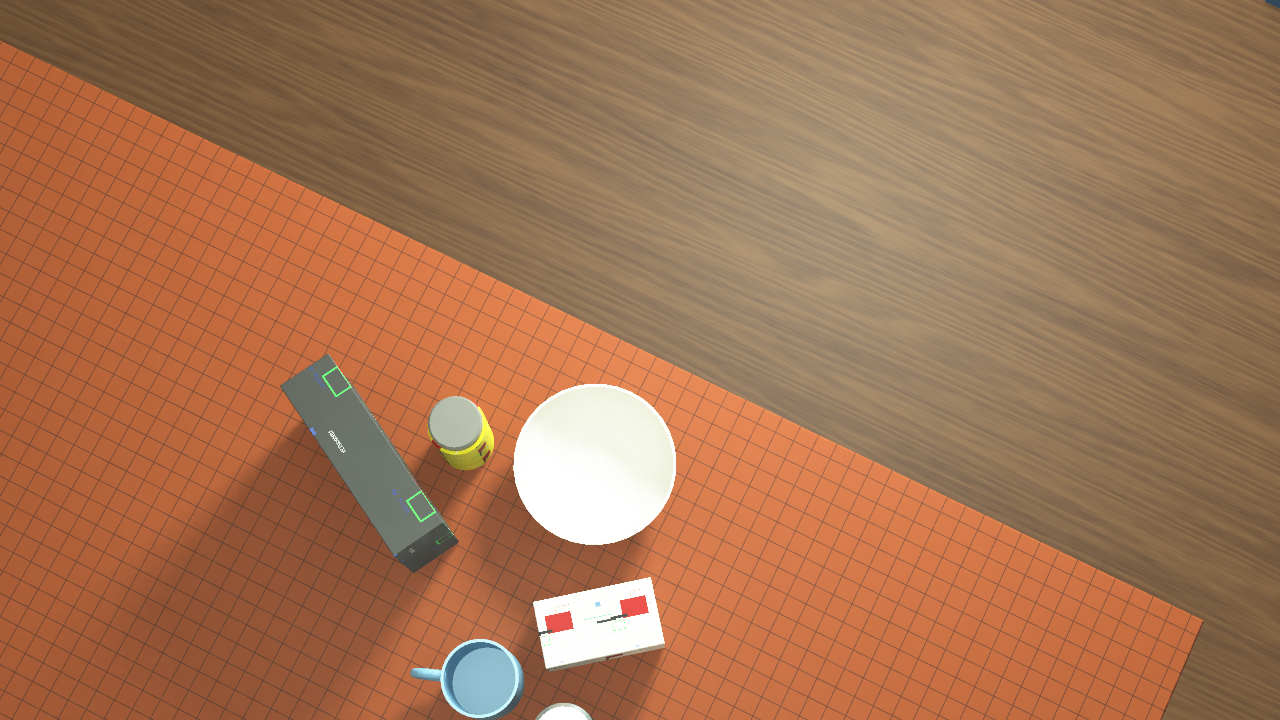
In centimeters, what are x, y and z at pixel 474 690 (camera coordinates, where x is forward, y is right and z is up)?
(205.8, -17.6, -35.2)

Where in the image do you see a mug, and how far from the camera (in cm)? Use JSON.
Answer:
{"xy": [479, 679], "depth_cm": 206.0}

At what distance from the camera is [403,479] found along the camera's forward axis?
1.95 metres

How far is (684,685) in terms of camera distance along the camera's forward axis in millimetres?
2061

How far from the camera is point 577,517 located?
6.851ft

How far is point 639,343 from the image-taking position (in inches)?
114.44

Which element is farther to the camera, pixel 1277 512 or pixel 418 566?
pixel 1277 512

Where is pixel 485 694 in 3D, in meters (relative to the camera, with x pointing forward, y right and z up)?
(2.057, -0.164, -0.356)

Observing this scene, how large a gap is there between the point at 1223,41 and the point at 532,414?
1490 mm

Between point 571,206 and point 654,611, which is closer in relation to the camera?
point 654,611

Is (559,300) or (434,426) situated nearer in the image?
(434,426)

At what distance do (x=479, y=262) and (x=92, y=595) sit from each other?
1.00 meters

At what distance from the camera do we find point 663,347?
9.531 feet

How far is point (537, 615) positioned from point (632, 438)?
0.23 m

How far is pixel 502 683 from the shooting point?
2.06 m

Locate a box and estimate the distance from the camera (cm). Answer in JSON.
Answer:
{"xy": [598, 624], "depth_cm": 200.8}

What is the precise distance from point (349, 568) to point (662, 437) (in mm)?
367

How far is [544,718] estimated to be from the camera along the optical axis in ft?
6.35

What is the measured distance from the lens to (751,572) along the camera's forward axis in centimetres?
208.6
